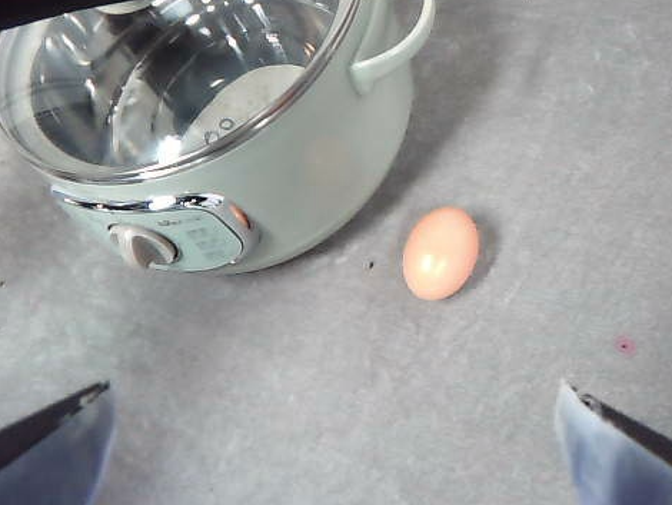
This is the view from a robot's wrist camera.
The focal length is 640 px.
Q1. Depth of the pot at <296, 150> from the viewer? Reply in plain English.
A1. Around 34.1 cm.

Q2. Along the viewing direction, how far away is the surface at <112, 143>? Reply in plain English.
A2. 44.3 cm.

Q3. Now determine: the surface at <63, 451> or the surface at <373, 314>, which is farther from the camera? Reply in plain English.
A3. The surface at <373, 314> is further away.

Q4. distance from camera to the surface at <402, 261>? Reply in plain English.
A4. Maybe 41.4 cm.

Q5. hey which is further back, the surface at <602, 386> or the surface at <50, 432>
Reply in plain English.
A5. The surface at <602, 386>, it's more distant.

